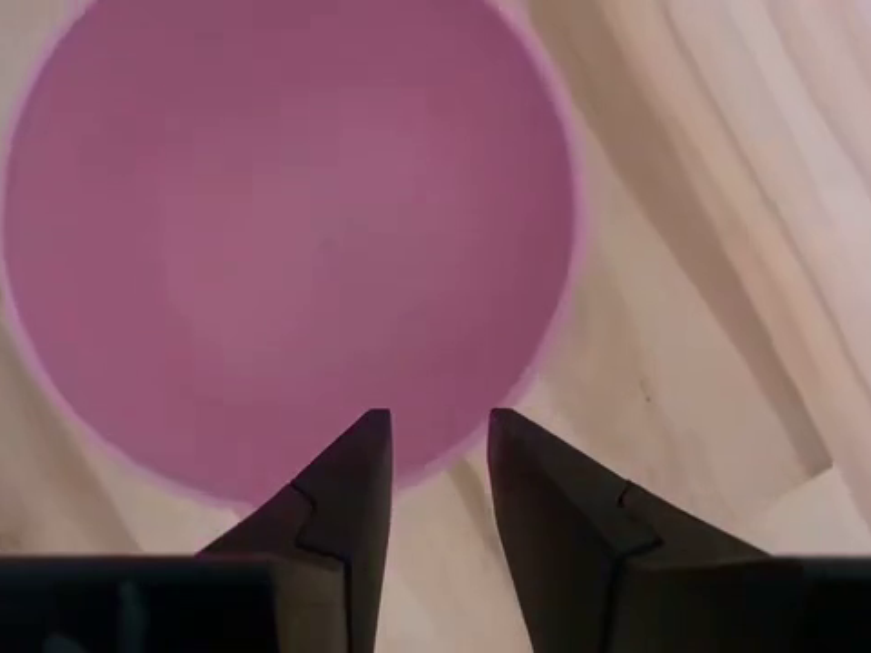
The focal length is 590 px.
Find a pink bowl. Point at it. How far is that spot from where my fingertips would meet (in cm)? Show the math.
Where the fingertips would meet: at (452, 431), depth ≈ 10.9 cm
Pink bowl: at (294, 207), depth ≈ 22.4 cm
Forward = object depth − fingertip depth = 22.4 − 10.9 = 11.5 cm
Right of the fingertips ≈ -4.8 cm
Down from the fingertips ≈ -6.5 cm
Straight-line distance = √(forward² + right² + down²) = √(11.5² + (-4.8)² + (-6.5)²) = 14.1 cm
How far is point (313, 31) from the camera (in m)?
0.185
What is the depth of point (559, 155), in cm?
14.2
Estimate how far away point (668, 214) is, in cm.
24.0
